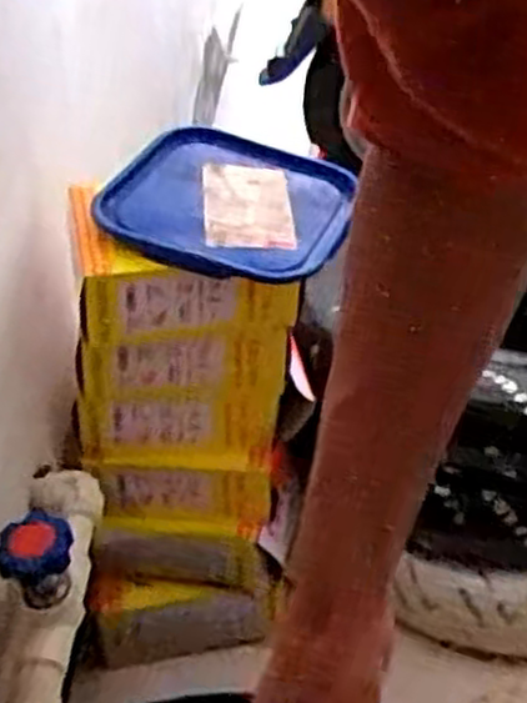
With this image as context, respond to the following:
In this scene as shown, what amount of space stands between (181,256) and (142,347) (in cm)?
9.7

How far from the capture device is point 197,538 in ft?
3.07

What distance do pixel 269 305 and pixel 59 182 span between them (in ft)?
0.82

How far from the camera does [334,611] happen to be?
37.3 centimetres

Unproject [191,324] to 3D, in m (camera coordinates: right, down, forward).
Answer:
(-0.060, -0.025, 0.784)

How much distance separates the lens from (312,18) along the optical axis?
148.6 cm

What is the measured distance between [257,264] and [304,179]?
12.7cm

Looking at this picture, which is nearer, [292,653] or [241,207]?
[292,653]

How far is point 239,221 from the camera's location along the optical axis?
776 mm

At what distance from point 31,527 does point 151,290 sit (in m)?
0.20

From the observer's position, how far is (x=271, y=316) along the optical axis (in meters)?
0.79

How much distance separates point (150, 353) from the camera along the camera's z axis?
79.9cm

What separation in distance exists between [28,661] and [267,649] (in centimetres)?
28.0

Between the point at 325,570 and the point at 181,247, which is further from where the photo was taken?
the point at 181,247

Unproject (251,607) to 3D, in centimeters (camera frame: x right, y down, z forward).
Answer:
(-1.0, 24.3, 92.8)

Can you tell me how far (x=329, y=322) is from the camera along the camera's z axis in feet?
3.04

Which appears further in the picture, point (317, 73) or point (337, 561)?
point (317, 73)

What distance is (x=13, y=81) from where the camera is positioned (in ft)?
2.46

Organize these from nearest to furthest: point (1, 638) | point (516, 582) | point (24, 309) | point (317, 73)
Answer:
point (1, 638)
point (24, 309)
point (516, 582)
point (317, 73)

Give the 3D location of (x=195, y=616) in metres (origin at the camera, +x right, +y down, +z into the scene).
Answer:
(-0.063, 0.249, 0.923)

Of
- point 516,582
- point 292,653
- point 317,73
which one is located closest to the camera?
point 292,653

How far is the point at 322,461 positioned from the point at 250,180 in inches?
19.29

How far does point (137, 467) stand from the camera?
0.89 meters
